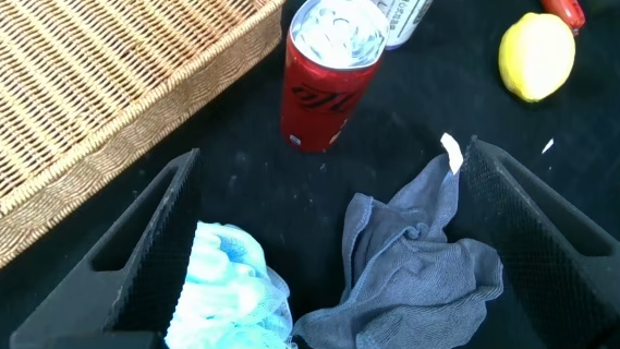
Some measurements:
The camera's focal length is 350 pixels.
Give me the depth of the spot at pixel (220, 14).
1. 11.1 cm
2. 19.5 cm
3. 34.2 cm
3. 34.2 cm
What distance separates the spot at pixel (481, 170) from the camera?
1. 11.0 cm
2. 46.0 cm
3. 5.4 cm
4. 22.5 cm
1. 11.0 cm
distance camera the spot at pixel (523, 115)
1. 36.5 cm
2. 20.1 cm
1. 36.5 cm
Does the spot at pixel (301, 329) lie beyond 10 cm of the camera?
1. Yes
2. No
1. Yes
